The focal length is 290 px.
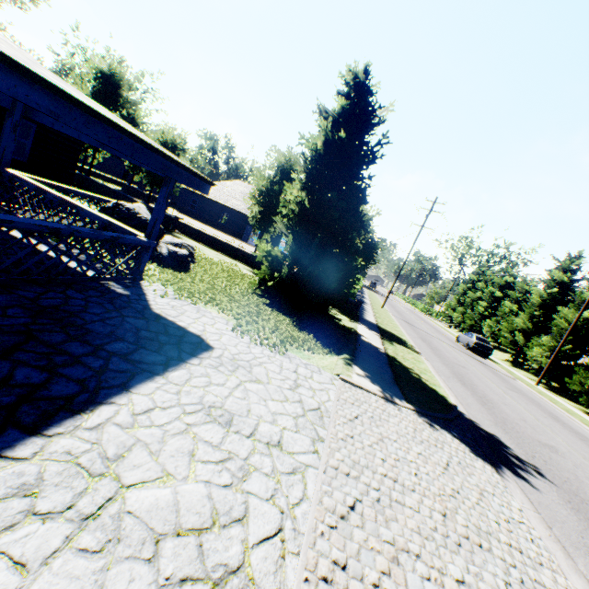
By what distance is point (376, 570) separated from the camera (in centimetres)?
267

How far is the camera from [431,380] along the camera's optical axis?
997 centimetres

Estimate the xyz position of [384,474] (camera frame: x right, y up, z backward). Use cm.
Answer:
(123, -247, -405)

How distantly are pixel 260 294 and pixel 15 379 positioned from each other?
8.72 meters

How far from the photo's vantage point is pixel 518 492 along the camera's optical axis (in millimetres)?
5176

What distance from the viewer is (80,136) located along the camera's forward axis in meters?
8.02

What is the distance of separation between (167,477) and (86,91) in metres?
27.3

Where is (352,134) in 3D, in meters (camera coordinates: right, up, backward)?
(2.18, 6.05, -11.16)

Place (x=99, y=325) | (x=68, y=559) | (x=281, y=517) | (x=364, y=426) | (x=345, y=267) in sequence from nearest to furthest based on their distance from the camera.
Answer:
1. (x=68, y=559)
2. (x=281, y=517)
3. (x=99, y=325)
4. (x=364, y=426)
5. (x=345, y=267)

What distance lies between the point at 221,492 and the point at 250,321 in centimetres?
527

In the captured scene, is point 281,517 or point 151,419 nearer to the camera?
point 281,517

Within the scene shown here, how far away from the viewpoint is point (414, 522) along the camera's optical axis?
341cm

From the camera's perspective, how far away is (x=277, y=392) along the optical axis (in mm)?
5023

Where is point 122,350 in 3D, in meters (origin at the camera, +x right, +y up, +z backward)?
(-2.50, -0.81, -4.29)

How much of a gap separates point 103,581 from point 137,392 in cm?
197

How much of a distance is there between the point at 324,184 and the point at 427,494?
10.6 m

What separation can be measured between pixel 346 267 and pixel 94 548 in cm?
1008

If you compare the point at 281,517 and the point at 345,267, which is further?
the point at 345,267

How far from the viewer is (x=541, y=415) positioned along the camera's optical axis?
12.9 m

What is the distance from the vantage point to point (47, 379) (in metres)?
3.19

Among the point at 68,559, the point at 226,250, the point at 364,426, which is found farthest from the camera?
the point at 226,250

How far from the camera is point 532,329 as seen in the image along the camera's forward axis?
29.0 meters
